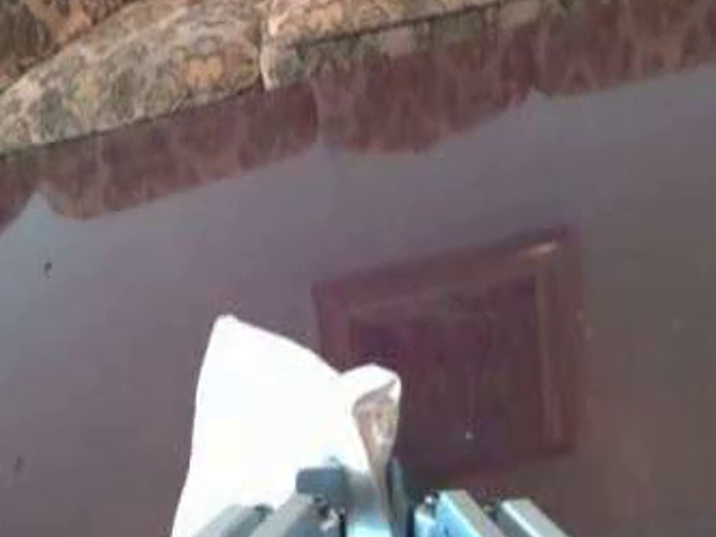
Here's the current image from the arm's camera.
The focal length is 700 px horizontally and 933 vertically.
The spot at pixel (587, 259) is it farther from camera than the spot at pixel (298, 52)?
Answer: nope
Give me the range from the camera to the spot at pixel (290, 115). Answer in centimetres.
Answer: 59.3
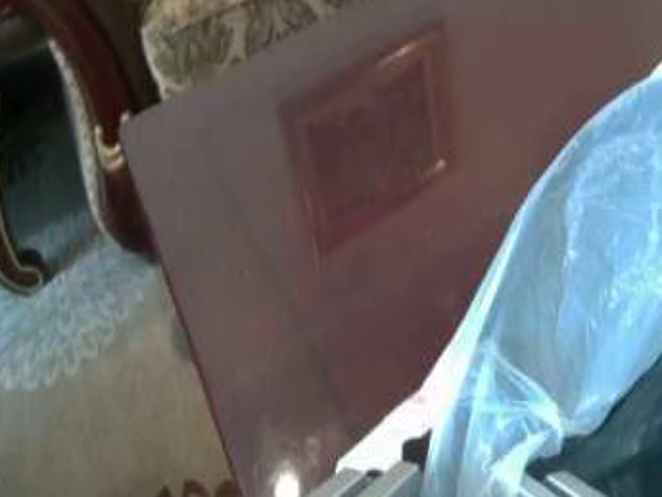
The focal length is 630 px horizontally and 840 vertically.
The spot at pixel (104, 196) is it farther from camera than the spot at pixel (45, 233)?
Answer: nope
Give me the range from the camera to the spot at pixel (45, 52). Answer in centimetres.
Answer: 132.4
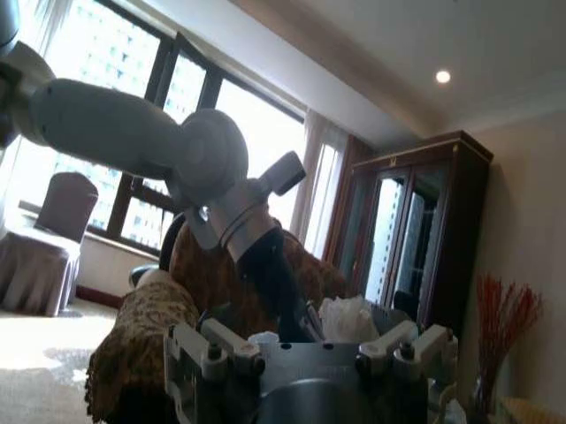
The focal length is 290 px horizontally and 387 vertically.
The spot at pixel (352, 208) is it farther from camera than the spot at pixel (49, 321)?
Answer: yep
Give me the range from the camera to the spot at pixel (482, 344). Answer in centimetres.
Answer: 204.5
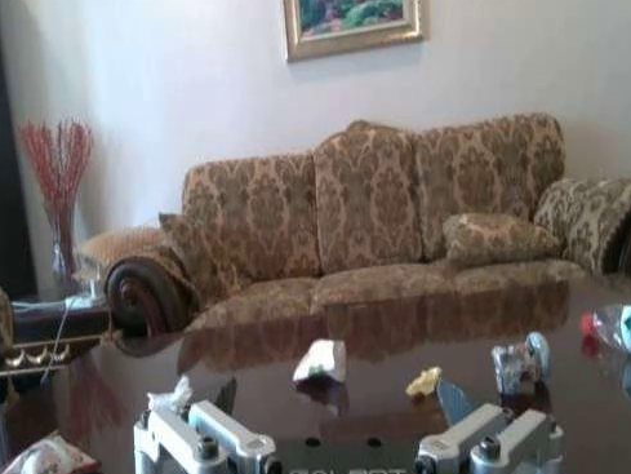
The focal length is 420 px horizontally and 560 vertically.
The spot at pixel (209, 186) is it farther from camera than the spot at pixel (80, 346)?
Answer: yep
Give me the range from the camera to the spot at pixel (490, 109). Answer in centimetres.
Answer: 247.3
